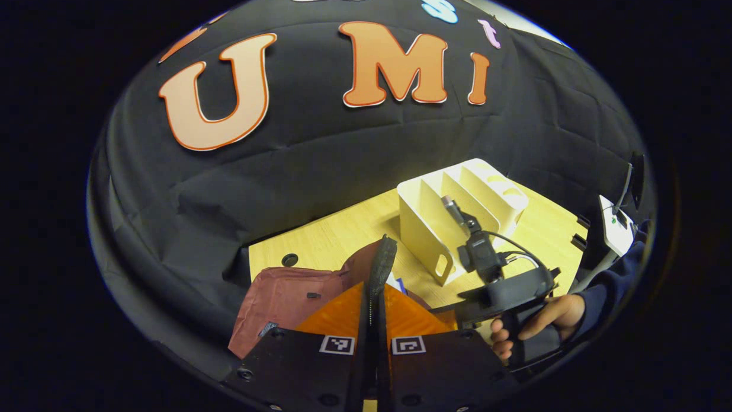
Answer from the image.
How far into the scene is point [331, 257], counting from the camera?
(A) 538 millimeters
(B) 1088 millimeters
(A) 538 millimeters
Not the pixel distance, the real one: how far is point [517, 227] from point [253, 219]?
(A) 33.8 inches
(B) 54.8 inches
(A) 33.8 inches
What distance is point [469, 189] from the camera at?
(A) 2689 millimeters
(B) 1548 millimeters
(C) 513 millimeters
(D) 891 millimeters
(C) 513 millimeters
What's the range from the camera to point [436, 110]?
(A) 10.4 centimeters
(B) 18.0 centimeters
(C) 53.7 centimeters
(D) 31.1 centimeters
(C) 53.7 centimeters
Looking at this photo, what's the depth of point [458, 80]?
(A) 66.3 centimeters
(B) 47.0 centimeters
(B) 47.0 centimeters
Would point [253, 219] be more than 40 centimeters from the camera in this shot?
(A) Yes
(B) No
(A) Yes
